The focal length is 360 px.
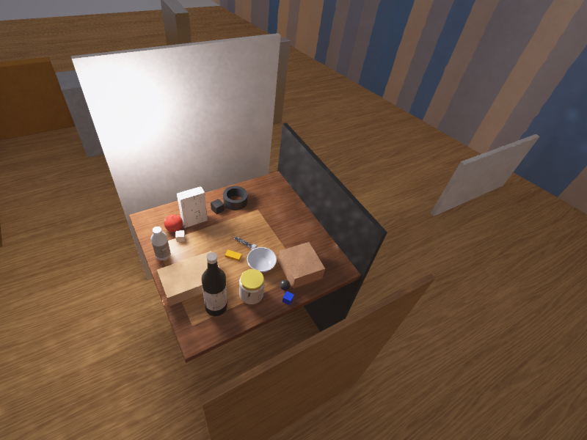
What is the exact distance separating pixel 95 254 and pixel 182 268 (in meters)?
1.161

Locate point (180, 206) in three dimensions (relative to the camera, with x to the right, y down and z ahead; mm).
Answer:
(-447, -54, 1415)

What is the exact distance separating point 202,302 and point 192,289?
66 mm

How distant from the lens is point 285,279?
4.386 feet

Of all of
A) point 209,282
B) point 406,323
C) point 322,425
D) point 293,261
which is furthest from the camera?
point 406,323

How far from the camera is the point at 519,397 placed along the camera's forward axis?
1874 millimetres

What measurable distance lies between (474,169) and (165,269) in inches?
84.59

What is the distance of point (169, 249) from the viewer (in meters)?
1.372

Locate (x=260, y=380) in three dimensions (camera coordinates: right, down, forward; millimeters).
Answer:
(-83, 399, 893)

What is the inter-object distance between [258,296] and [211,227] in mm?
405

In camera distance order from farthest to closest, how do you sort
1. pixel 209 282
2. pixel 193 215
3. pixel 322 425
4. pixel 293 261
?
pixel 322 425 > pixel 193 215 > pixel 293 261 > pixel 209 282

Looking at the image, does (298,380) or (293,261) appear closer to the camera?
(298,380)

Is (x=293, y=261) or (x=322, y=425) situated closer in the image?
(x=293, y=261)

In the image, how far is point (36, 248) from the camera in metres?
2.128

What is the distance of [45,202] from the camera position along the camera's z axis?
93.05 inches

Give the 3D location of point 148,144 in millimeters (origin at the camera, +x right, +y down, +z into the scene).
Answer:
(-591, -307, 1464)

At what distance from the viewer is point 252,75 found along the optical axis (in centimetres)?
149.1

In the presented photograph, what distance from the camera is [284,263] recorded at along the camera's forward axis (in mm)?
1368

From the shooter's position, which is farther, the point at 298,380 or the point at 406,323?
the point at 406,323

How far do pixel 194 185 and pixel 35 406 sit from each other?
120.7 centimetres

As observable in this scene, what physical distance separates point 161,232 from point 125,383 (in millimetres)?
901

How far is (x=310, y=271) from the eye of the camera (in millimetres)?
1333

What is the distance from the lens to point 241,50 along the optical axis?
1387 mm
